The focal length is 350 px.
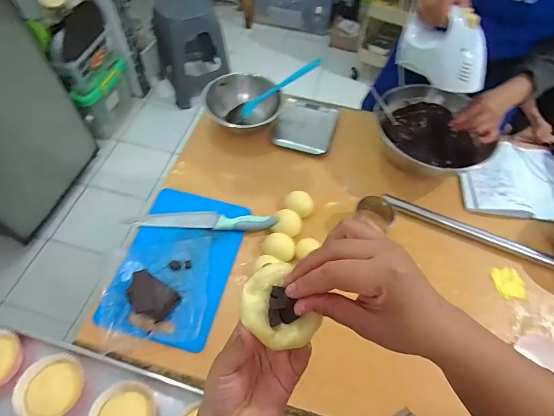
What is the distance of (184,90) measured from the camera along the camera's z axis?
1.909 metres

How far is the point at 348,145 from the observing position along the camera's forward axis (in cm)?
84.4

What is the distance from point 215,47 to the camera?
1.931m

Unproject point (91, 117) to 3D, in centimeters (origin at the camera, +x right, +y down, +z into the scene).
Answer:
(-87.6, -42.5, 167.3)

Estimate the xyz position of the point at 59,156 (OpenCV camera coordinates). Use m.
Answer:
(-0.942, -0.223, 1.537)

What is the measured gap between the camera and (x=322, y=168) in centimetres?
82.6

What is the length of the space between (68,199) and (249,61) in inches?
66.79

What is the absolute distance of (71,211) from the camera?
1.576m

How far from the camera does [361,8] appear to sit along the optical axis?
7.507 feet

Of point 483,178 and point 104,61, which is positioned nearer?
point 483,178

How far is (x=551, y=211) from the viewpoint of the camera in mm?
786

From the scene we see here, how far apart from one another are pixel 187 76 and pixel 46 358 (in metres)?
1.621

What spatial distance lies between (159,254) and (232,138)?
337 mm

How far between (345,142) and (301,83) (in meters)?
1.666

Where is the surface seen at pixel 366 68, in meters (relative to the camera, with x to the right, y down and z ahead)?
(0.528, -0.818, 2.080)

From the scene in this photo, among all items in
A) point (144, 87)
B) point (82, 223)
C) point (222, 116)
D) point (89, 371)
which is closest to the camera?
point (89, 371)

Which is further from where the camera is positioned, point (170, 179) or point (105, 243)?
point (105, 243)

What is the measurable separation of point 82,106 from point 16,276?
2.539 feet

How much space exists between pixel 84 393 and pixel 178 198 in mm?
372

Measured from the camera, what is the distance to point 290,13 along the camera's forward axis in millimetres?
2412

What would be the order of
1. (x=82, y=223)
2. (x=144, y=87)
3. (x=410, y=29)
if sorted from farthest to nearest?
1. (x=144, y=87)
2. (x=82, y=223)
3. (x=410, y=29)

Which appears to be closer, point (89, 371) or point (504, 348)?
point (504, 348)

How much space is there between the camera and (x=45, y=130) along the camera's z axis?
146.4 cm
